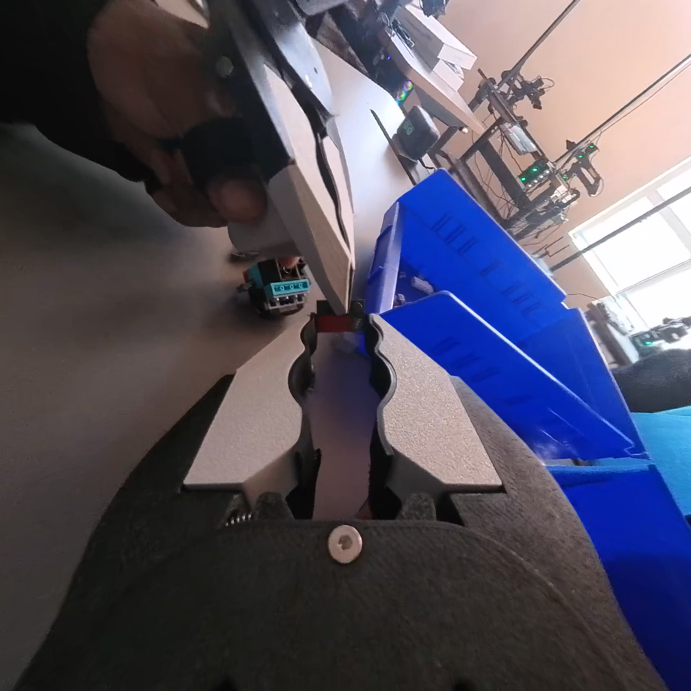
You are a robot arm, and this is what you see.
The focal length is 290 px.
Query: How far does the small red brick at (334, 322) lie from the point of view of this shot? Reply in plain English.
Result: Looks like 143 millimeters.
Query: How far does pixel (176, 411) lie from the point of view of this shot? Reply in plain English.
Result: Looks like 157 millimeters.
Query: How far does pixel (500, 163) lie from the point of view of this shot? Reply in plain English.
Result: Looks like 2845 millimeters.
